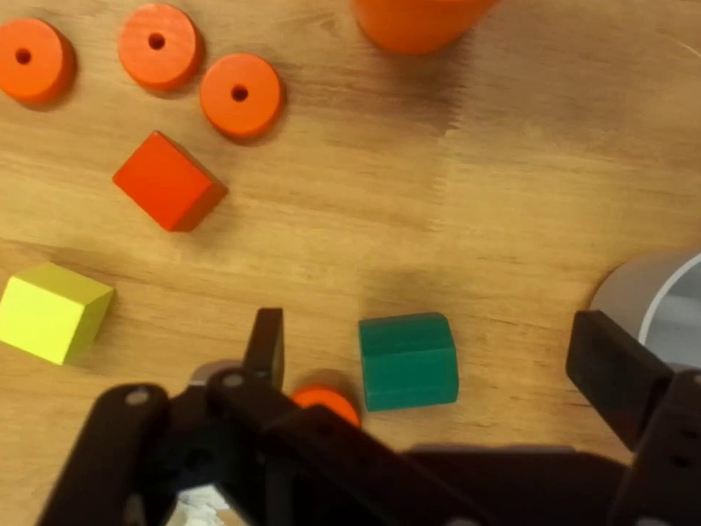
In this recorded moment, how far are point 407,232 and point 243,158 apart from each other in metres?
0.08

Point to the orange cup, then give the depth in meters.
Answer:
(418, 22), 0.192 meters

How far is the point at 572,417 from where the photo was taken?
25.9 centimetres

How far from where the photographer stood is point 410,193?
0.25 metres

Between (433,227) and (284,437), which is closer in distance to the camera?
(284,437)

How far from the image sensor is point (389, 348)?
0.22 meters

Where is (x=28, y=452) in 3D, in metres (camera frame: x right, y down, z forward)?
(-0.155, 0.091, 0.250)

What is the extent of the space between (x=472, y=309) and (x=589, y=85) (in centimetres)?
11.6

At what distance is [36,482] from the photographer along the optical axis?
251 mm

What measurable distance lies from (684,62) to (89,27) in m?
0.27

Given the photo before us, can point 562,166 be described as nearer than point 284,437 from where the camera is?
No

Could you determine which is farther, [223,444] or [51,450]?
[51,450]

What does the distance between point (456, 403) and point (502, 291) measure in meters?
0.06

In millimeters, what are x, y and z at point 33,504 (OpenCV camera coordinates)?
(-153, 117, 252)

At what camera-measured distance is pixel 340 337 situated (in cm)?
25.3

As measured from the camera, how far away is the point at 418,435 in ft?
0.84

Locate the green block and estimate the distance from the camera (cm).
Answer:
[408,361], 21.7 cm

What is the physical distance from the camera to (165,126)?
0.25 meters

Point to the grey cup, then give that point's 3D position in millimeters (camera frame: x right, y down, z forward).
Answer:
(695, 315), at (159, 24, 255)

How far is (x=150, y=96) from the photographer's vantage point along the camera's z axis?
24.5 centimetres
